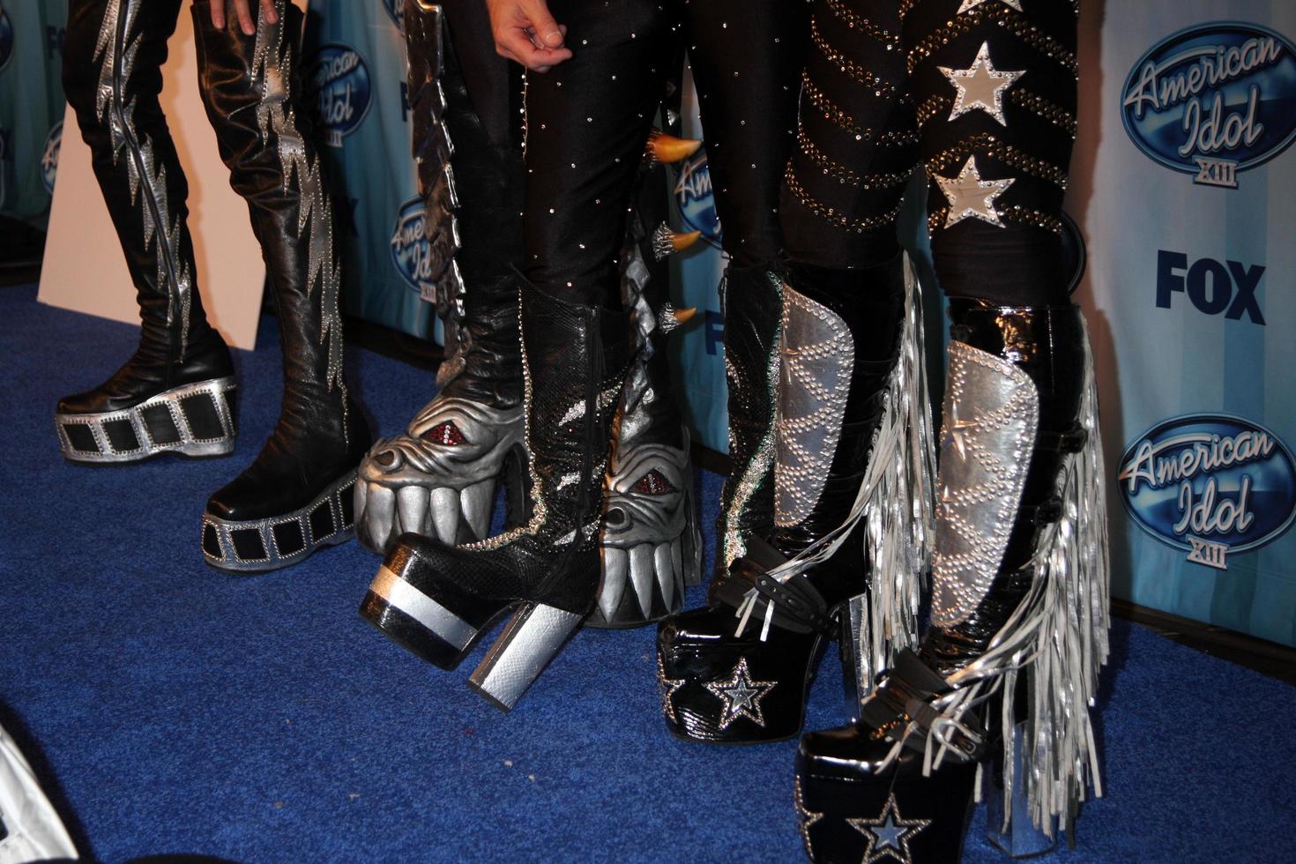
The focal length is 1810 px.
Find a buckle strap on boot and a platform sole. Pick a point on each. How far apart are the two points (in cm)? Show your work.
Buckle strap on boot: pixel (918, 710), depth ≈ 154.8 cm
Platform sole: pixel (156, 427), depth ≈ 248.5 cm
Offset across the image ≈ 93.8 cm
Depth offset = 248.5 − 154.8 = 93.7 cm
Straight-line distance = √(offset across the image² + depth offset²) = √(93.8² + 93.7²) = 132.6 cm
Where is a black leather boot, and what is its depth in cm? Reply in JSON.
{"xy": [813, 500], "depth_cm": 171.4}
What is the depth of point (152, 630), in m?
2.001
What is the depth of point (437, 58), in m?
2.051
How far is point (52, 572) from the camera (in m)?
2.142
